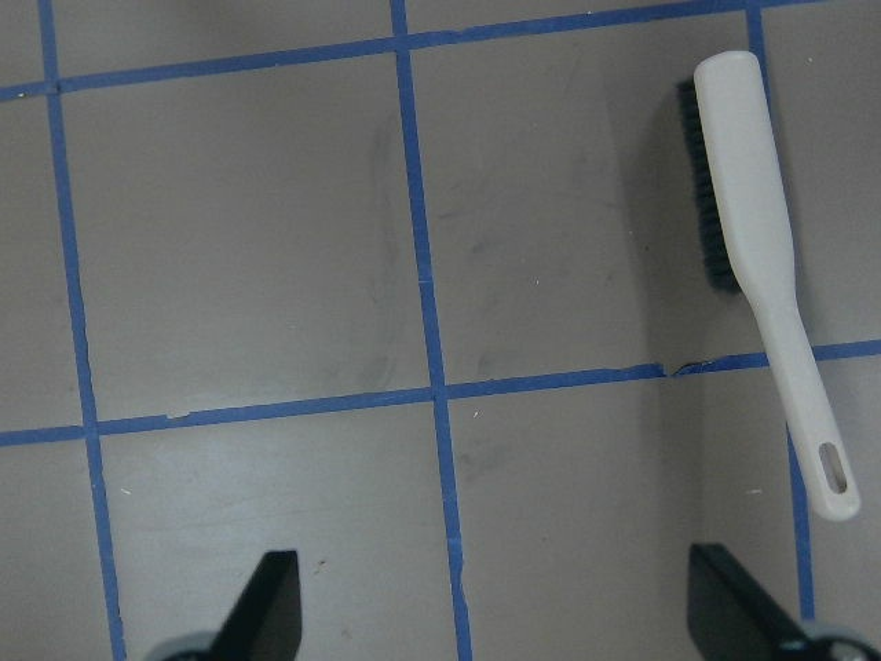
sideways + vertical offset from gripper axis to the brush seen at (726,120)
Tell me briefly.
Move 155 mm to the right and 162 mm up.
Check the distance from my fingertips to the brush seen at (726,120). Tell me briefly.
The brush is 323 mm away.
